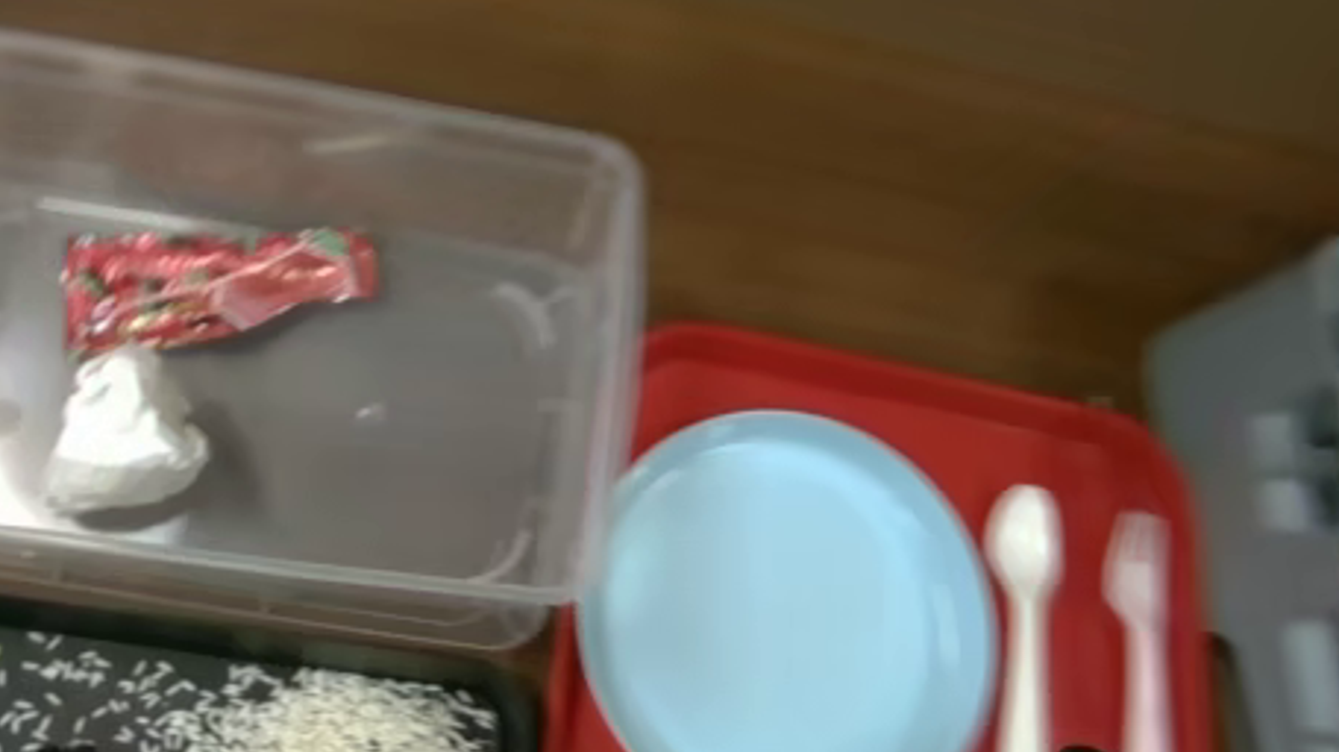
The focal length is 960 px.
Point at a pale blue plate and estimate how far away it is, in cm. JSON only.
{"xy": [782, 618], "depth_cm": 42.4}
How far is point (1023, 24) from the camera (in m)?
0.516
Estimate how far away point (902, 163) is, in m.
0.524
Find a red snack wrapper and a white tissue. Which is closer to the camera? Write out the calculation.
Red snack wrapper: pixel (162, 292), depth ≈ 41.8 cm
White tissue: pixel (130, 450), depth ≈ 35.5 cm
Depths: 35.5 < 41.8
Closer to the camera: white tissue
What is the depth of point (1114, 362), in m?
0.503
